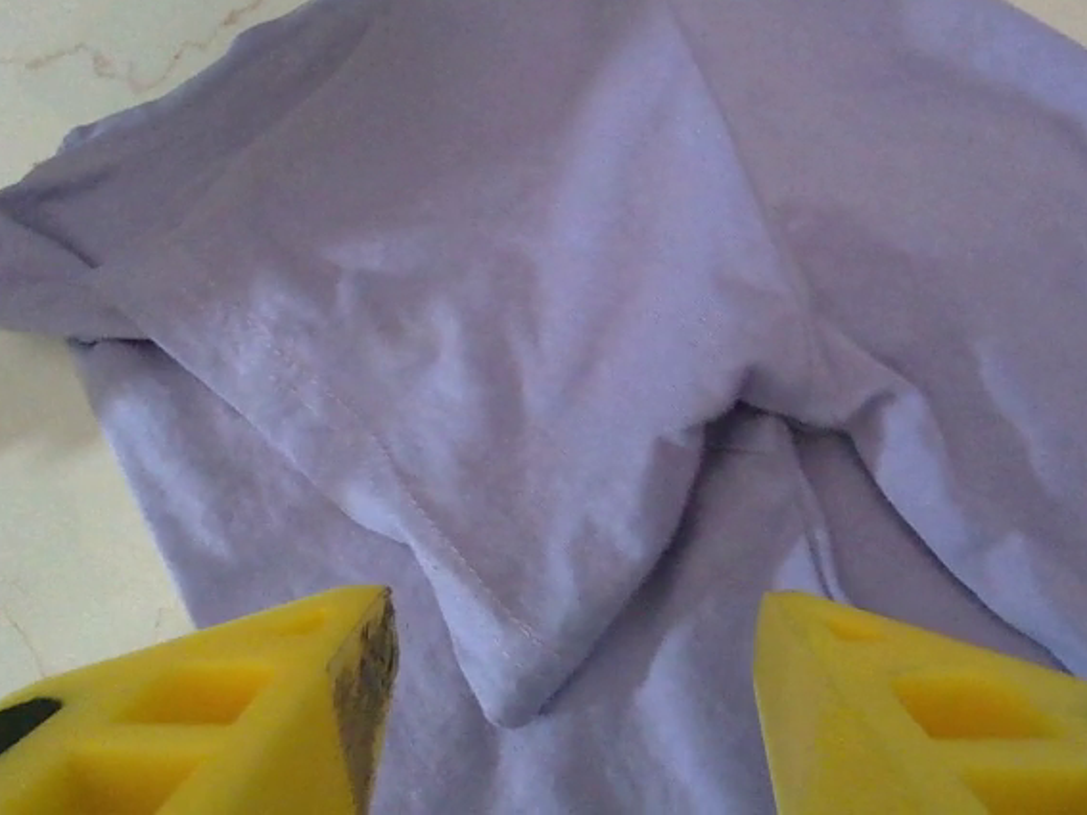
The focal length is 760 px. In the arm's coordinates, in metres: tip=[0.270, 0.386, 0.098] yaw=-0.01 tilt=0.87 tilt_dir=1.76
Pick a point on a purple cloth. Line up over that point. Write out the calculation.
Purple cloth: at (643, 263)
Spot straight below the gripper: (649, 637)
Gap right in the picture ~ 0.003 m
Gap up in the picture ~ 0.081 m
Picture right, in the arm's axes = (cos(yaw), sin(yaw)) = (cos(-0.01), sin(-0.01)) = (1.000, -0.010)
Picture up, in the arm's axes = (-sin(yaw), cos(yaw)) = (0.010, 1.000)
Move = gap right * picture right + gap up * picture up = 0.003 * (1.000, -0.010) + 0.081 * (0.010, 1.000) = (0.004, 0.081) m
Target = tip + move = (0.270, 0.386) + (0.004, 0.081) = (0.274, 0.467) m
Length of the move = sqrt(0.004**2 + 0.081**2) = 0.081 m
Lined up before the move (within 0.02 m)? 0.081 >= 0.02, so no
